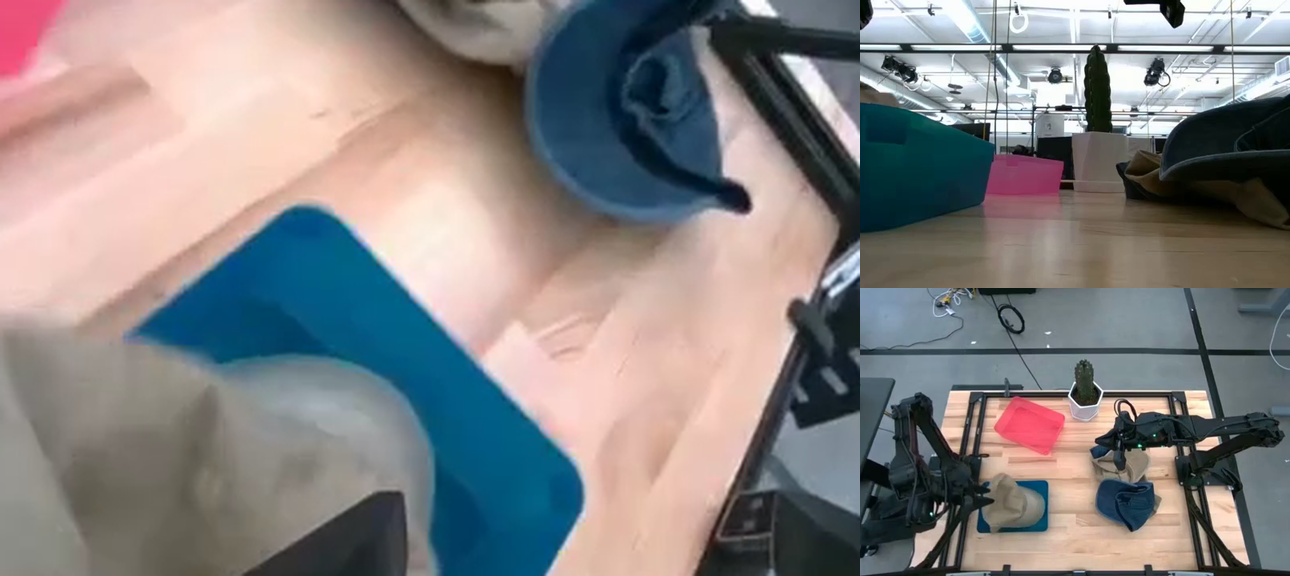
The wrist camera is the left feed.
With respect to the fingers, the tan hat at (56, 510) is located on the left.
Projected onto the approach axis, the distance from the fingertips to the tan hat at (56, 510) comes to 67 mm.
